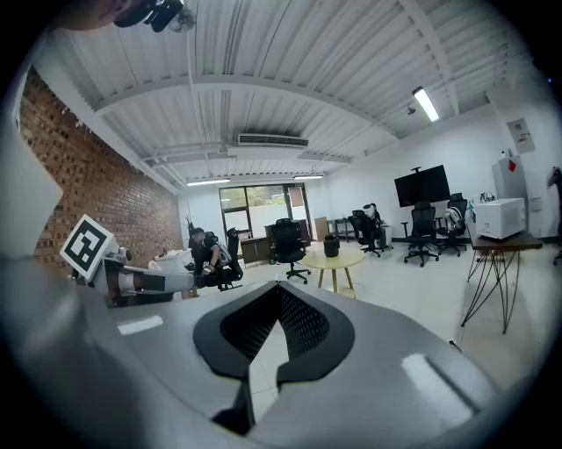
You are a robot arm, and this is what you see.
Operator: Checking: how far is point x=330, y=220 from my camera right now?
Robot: Roughly 5.389 m
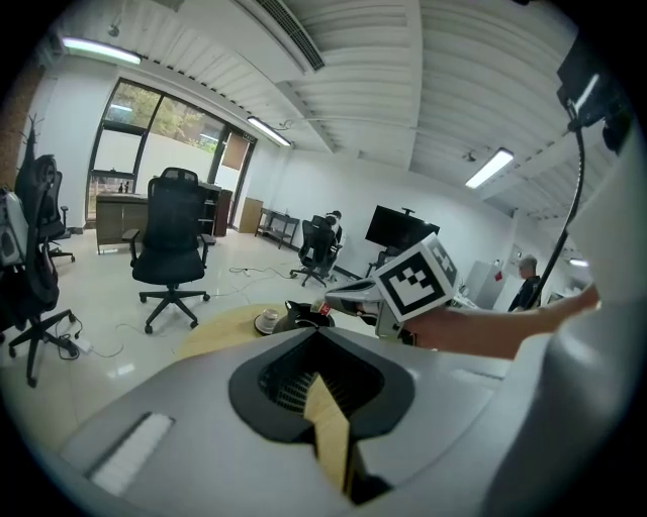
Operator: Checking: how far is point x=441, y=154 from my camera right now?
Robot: Roughly 1.952 m
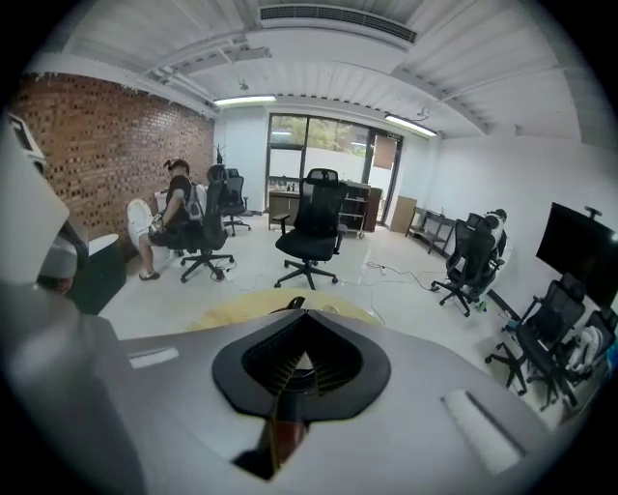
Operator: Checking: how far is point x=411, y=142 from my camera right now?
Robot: Roughly 2.860 m
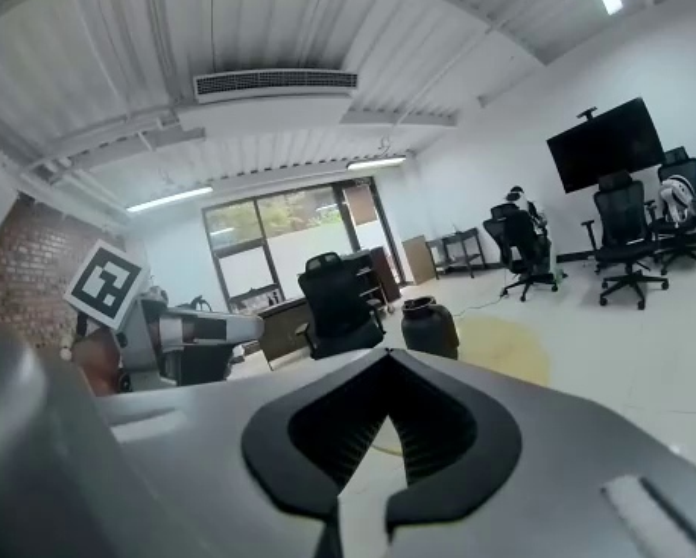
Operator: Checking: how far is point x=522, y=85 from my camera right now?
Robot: Roughly 1.920 m
